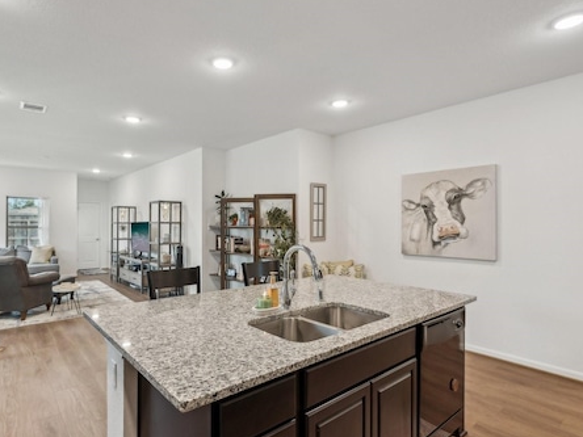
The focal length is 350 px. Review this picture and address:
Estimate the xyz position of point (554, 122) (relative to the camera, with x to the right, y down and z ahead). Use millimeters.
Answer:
(2281, -845, 3434)

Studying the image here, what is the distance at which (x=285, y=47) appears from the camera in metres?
2.52

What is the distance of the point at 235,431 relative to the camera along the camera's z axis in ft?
3.58

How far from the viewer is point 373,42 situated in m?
2.53

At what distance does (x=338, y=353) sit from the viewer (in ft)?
4.68

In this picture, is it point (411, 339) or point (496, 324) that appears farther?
point (496, 324)

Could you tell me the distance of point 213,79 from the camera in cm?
299

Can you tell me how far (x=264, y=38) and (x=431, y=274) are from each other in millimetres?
3081

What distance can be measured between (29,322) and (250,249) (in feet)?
10.7

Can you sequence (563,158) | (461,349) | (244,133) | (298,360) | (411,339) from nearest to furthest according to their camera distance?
(298,360), (411,339), (461,349), (563,158), (244,133)

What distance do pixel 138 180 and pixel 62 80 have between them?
5487 millimetres

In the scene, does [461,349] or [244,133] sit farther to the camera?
[244,133]

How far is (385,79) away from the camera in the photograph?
10.5ft

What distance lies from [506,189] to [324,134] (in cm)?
224

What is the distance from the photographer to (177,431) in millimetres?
1172

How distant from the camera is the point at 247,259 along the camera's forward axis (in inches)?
210

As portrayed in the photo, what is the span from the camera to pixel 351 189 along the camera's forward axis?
15.9 feet

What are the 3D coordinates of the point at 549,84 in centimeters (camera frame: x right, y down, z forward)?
(225, -119, 345)

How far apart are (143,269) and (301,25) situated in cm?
586

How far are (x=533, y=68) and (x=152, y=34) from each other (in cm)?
301

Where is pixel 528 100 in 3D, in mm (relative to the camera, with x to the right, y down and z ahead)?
(2140, -1087, 3552)

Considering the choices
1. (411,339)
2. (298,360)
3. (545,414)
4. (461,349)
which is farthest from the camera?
(545,414)

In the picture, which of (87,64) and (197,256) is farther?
(197,256)
